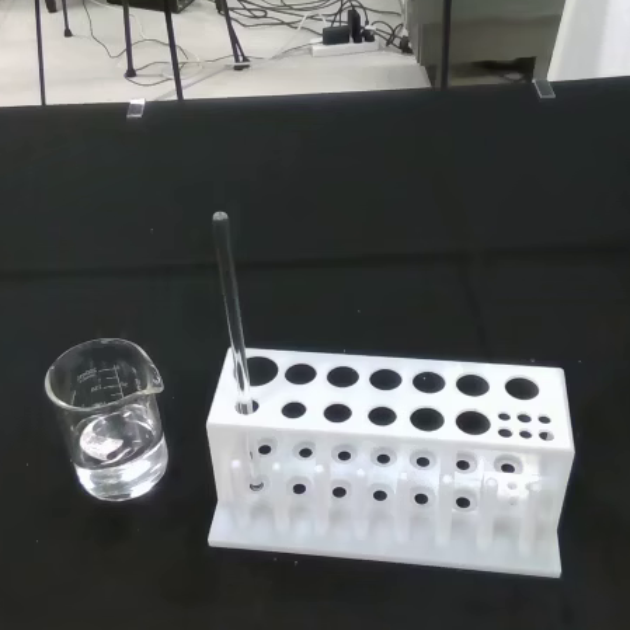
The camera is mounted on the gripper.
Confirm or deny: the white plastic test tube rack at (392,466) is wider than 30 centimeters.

No.

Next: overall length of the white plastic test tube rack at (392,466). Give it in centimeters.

22.5 centimeters.

